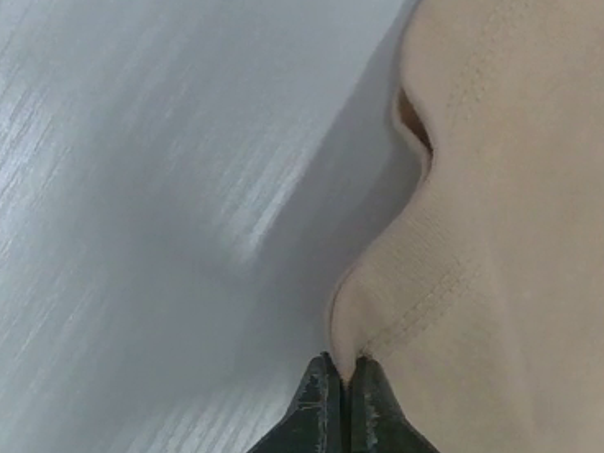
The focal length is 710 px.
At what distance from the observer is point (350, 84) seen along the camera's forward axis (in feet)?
0.497

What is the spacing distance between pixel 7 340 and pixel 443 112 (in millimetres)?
103

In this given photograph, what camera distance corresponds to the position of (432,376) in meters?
0.168

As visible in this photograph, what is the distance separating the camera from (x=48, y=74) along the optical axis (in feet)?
0.445

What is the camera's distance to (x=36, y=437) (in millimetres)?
147

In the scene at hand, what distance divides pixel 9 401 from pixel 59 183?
0.046m

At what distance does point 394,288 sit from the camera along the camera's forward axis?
16.2cm

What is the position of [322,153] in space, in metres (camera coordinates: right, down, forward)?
(0.005, -0.015, 0.153)

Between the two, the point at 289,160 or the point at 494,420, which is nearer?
the point at 289,160

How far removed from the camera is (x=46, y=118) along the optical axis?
0.449 feet

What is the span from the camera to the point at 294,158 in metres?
0.151

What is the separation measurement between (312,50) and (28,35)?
53mm

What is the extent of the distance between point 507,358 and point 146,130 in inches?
4.01

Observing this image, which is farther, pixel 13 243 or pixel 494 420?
pixel 494 420

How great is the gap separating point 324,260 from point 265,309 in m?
0.017

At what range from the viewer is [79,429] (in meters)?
0.149

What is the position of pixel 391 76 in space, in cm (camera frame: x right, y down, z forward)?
(1.9, -3.2, 15.4)

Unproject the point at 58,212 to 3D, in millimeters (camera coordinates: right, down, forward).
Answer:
(-46, -2, 140)

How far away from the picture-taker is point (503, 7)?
0.159m

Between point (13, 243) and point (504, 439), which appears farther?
point (504, 439)

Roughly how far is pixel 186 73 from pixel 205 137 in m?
0.013
